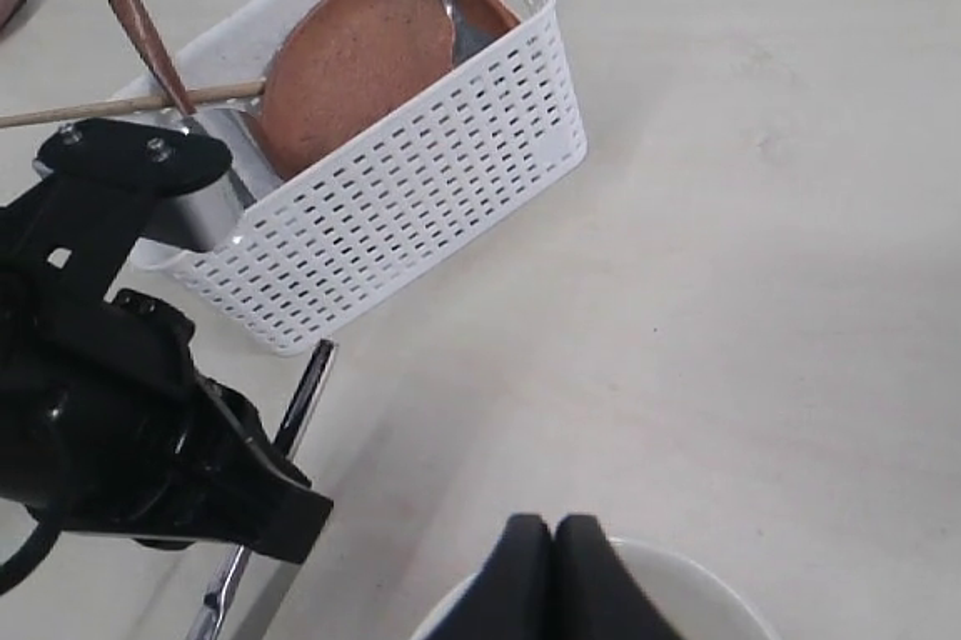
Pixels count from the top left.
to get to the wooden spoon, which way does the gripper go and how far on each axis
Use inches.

6.6 in to the left, then 3.1 in up, then 11.7 in forward

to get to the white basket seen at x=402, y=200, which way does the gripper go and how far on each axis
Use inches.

2.3 in to the left, then 0.6 in up, then 11.0 in forward

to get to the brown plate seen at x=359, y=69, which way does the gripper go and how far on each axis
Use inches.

3.4 in to the left, then 2.8 in up, then 13.9 in forward

